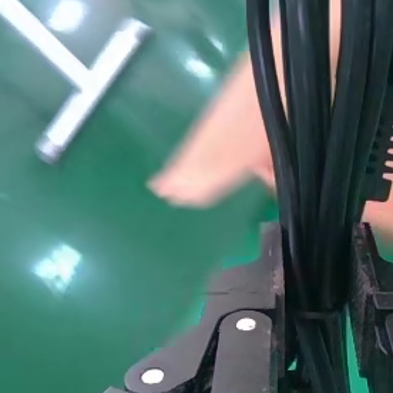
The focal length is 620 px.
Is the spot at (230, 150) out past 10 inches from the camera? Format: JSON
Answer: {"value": true}
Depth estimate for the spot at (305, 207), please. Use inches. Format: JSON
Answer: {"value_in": 5.7}
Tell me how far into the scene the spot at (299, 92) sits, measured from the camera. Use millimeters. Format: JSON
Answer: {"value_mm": 139}
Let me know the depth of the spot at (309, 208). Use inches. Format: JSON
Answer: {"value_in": 5.7}
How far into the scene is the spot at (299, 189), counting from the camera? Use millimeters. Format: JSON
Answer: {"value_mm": 145}
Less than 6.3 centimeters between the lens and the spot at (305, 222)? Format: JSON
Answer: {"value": false}
